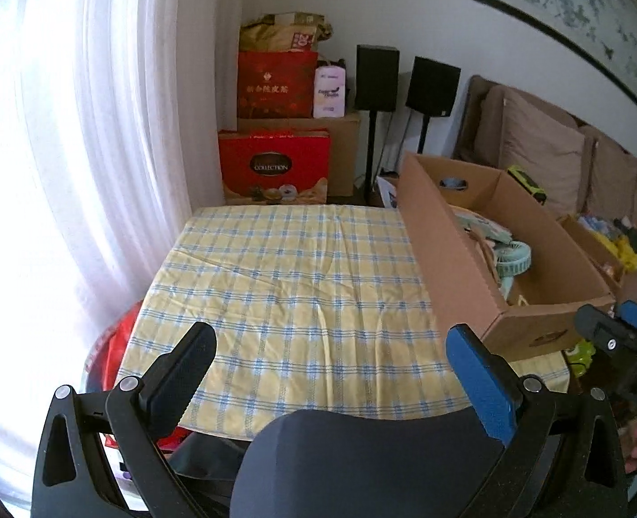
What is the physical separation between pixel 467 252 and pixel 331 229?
0.806 feet

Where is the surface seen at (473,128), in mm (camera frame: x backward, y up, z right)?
(-981, 570, 682)

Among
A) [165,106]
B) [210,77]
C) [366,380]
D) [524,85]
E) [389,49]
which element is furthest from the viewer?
[524,85]

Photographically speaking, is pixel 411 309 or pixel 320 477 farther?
pixel 411 309

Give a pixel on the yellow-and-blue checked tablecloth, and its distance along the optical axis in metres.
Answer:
[288, 280], 0.373 metres

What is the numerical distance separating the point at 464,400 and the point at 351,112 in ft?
2.776

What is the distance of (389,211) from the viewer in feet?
1.702

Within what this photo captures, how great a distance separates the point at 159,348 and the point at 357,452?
0.826 feet

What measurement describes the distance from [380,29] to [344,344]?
1138 mm

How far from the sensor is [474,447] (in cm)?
17.1

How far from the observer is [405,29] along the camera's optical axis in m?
0.785

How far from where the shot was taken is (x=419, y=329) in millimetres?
319

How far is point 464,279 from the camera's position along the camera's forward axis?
0.266 metres

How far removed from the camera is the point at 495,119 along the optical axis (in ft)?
2.759

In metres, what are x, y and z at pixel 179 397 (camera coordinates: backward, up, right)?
(-0.074, -0.046, -0.046)

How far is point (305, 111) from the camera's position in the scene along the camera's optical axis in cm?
73.3

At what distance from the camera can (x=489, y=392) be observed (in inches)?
2.64

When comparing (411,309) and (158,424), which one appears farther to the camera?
(411,309)
